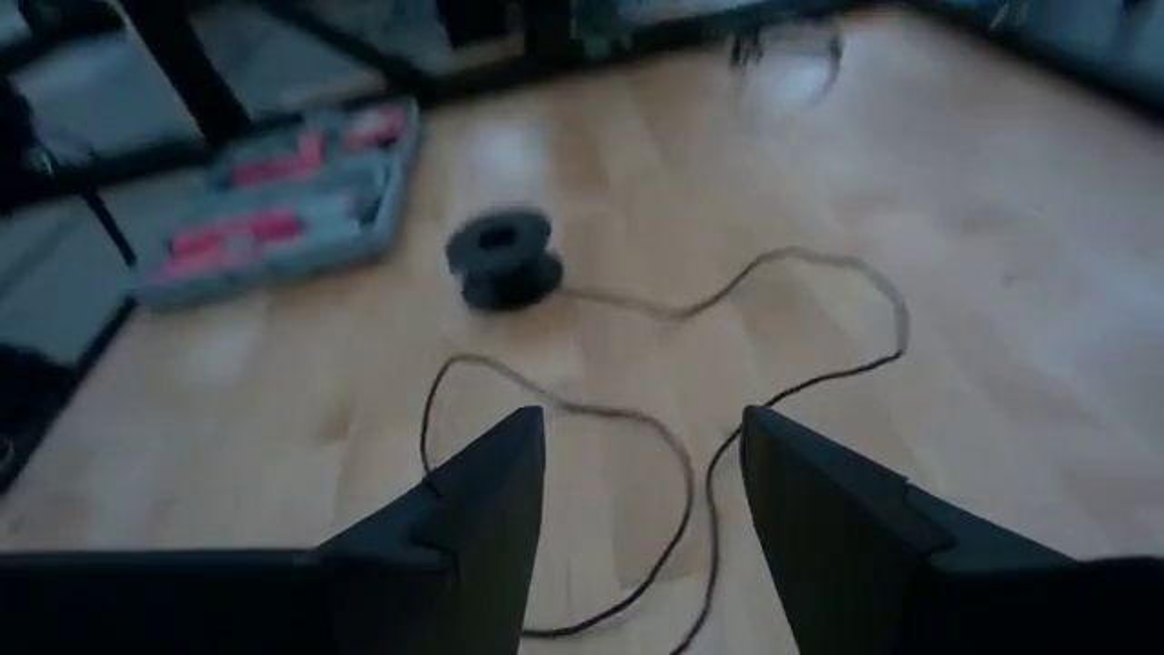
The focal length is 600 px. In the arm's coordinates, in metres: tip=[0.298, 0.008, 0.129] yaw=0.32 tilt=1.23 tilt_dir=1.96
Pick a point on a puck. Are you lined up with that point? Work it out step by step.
Puck: pixel (501, 259)
Spot straight below the gripper: below the picture
Error right in the picture ≈ -0.081 m
Error up in the picture ≈ 0.221 m
Picture right, in the arm's axes = (cos(yaw), sin(yaw)) = (cos(0.32), sin(0.32)) = (0.949, 0.315)
Picture up, in the arm's axes = (-sin(yaw), cos(yaw)) = (-0.315, 0.949)
Move = error right × picture right + error up × picture up = -0.081 × (0.949, 0.315) + 0.221 × (-0.315, 0.949) = (-0.146, 0.184) m
New position = tip + move = (0.298, 0.008) + (-0.146, 0.184) = (0.152, 0.192) m
Distance to move = √((-0.146)² + 0.184²) = 0.235 m
Lined up (within 0.02 m)? 0.235 ≥ 0.02, so no
